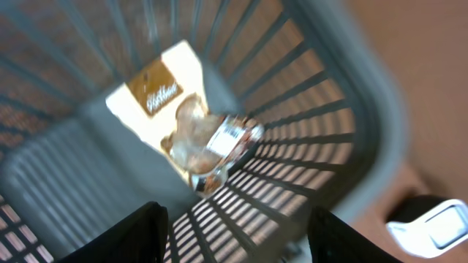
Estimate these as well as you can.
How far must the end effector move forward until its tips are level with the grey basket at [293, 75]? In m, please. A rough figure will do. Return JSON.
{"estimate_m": 0.19}
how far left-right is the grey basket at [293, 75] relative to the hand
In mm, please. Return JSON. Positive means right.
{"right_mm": 66}
